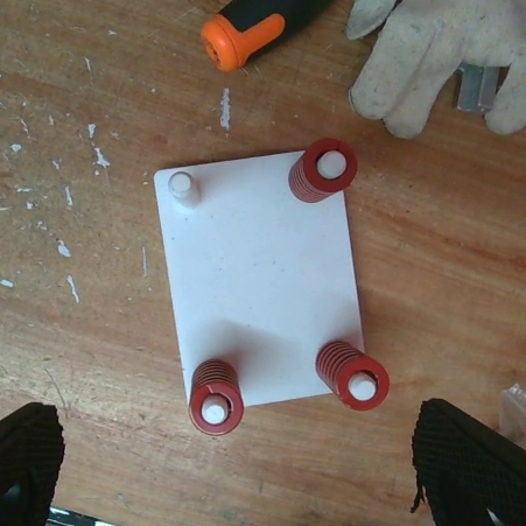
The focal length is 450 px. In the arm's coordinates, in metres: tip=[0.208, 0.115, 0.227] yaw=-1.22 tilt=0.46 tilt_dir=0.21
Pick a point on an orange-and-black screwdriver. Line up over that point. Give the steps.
Orange-and-black screwdriver: pixel (265, 16)
Where the gripper would land: (221, 313)
Offset right in the image ≈ 0.027 m
Offset up in the image ≈ 0.179 m
Image right, in the arm's axes = (cos(yaw), sin(yaw)) = (cos(-1.22), sin(-1.22)) = (0.344, -0.939)
Image up, in the arm's axes = (-sin(yaw), cos(yaw)) = (0.939, 0.344)
Move = offset right × image right + offset up × image up = 0.027 × (0.344, -0.939) + 0.179 × (0.939, 0.344) = (0.177, 0.036) m
Target = tip + move = (0.208, 0.115) + (0.177, 0.036) = (0.385, 0.151) m
Distance to move = √(0.177² + 0.036²) = 0.181 m
Lined up before the move (within 0.02 m)? 0.181 ≥ 0.02, so no
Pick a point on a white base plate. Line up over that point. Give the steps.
White base plate: pixel (259, 259)
Where the gripper would land: (221, 313)
Offset right in the image ≈ 0.024 m
Offset up in the image ≈ 0.034 m
Image right, in the arm's axes = (cos(yaw), sin(yaw)) = (cos(-1.22), sin(-1.22)) = (0.344, -0.939)
Image up, in the arm's axes = (-sin(yaw), cos(yaw)) = (0.939, 0.344)
Move = offset right × image right + offset up × image up = 0.024 × (0.344, -0.939) + 0.034 × (0.939, 0.344) = (0.040, -0.011) m
Target = tip + move = (0.208, 0.115) + (0.040, -0.011) = (0.248, 0.104) m
Distance to move = √(0.040² + (-0.011)²) = 0.041 m
Lined up before the move (within 0.02 m)? 0.041 ≥ 0.02, so no
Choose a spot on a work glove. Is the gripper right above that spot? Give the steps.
Work glove: pixel (441, 28)
Where the gripper would land: (221, 313)
Offset right in the image ≈ 0.130 m
Offset up in the image ≈ 0.170 m
Image right, in the arm's axes = (cos(yaw), sin(yaw)) = (cos(-1.22), sin(-1.22)) = (0.344, -0.939)
Image up, in the arm's axes = (-sin(yaw), cos(yaw)) = (0.939, 0.344)
Move = offset right × image right + offset up × image up = 0.130 × (0.344, -0.939) + 0.170 × (0.939, 0.344) = (0.204, -0.064) m
Target = tip + move = (0.208, 0.115) + (0.204, -0.064) = (0.412, 0.051) m
Distance to move = √(0.204² + (-0.064)²) = 0.214 m
Lined up (within 0.02 m)? 0.214 ≥ 0.02, so no
